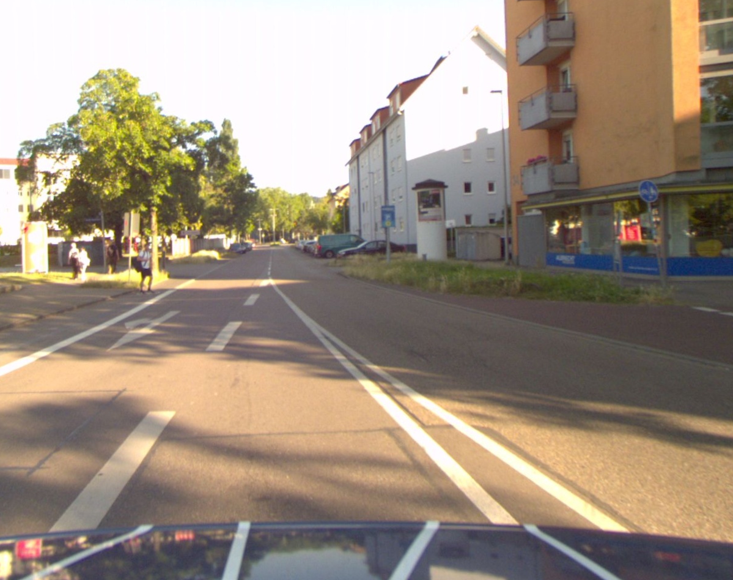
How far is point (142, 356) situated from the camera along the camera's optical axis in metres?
8.06

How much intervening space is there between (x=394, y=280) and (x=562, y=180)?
7964 millimetres

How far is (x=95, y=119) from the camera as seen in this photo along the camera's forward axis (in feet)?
74.7

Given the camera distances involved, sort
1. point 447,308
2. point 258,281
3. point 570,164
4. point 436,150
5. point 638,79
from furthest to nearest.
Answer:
point 436,150, point 570,164, point 258,281, point 638,79, point 447,308

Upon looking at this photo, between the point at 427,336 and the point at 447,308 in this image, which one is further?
the point at 447,308

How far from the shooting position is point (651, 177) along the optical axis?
1919 centimetres

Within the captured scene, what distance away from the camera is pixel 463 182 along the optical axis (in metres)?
49.3

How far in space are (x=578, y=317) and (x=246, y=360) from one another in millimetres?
7555

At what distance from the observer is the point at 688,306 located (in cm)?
1399

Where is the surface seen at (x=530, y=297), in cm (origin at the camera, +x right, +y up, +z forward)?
(381, -12, 1516)

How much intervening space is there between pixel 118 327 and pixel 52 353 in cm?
284

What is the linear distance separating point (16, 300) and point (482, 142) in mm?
41465

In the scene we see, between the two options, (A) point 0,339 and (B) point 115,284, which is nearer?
(A) point 0,339

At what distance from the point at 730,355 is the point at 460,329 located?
389cm

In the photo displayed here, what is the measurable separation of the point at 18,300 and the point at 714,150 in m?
21.0

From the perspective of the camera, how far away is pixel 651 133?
19082 millimetres

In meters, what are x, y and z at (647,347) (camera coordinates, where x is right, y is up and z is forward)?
(4.05, -0.81, 9.71)

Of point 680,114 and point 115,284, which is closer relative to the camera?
point 680,114

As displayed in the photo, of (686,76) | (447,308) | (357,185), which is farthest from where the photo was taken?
(357,185)

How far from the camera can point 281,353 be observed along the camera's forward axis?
8536 millimetres

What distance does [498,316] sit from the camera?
42.3ft

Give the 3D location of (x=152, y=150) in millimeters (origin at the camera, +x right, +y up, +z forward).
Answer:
(-10373, 6666, 24819)

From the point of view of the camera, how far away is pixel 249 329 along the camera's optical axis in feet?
34.7
